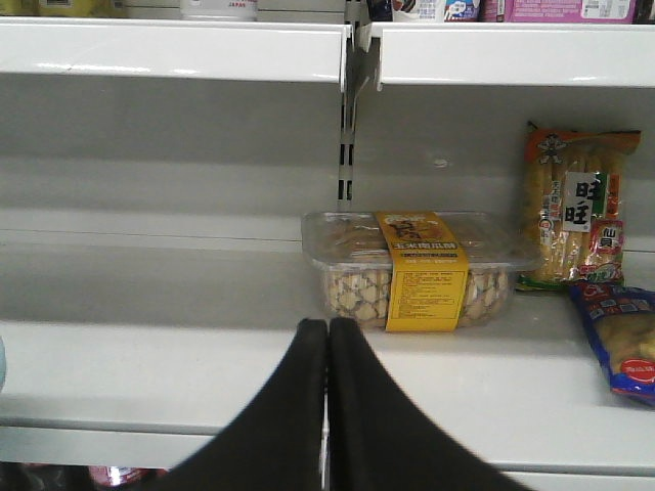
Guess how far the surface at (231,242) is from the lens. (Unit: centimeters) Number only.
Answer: 71
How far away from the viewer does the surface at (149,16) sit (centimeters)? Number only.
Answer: 60
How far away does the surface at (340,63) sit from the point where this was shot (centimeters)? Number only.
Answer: 28
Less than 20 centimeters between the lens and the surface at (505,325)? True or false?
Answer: False
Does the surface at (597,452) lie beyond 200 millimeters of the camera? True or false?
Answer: True
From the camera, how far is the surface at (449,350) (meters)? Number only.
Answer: 0.50
